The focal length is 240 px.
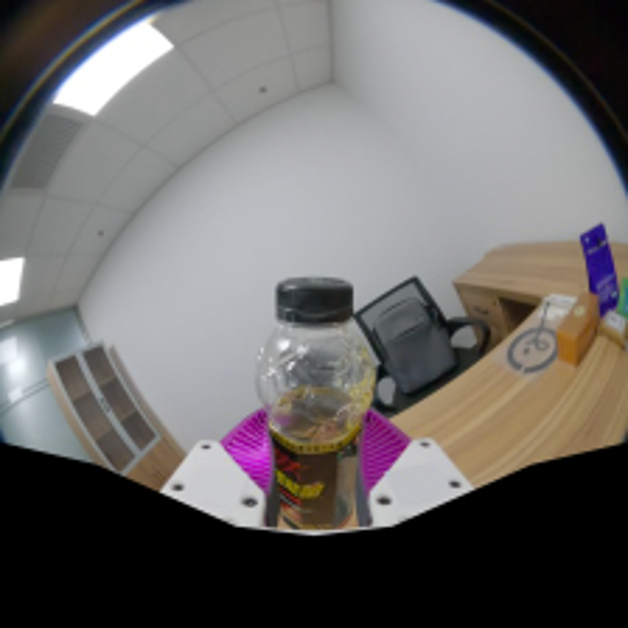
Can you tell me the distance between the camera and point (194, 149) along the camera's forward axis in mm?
1491

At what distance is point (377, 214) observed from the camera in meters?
1.530

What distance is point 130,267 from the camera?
5.686ft

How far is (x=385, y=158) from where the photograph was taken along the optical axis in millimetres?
1464

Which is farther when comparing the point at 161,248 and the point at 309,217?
the point at 161,248

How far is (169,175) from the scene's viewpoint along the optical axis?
1.571 metres

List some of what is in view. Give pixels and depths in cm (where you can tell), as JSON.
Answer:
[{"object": "clear bottle", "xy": [312, 393]}, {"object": "pale wall", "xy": [239, 211], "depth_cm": 160.3}, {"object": "curved desk", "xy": [520, 407]}]

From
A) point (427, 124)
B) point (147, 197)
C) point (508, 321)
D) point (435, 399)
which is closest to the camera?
point (435, 399)

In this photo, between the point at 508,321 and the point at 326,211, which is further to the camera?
the point at 326,211

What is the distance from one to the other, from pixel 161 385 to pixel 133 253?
123.9cm

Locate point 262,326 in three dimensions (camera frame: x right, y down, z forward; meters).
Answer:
(-0.377, 0.098, 1.699)

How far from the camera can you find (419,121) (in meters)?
1.057

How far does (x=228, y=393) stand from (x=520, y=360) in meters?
1.899

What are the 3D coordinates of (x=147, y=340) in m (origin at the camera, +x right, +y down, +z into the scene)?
(-1.510, 0.251, 1.806)

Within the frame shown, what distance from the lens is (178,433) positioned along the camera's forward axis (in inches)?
75.64

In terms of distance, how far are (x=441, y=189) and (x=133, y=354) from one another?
9.776 feet

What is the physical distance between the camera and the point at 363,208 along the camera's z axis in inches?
60.30

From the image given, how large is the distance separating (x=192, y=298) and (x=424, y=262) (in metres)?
1.728
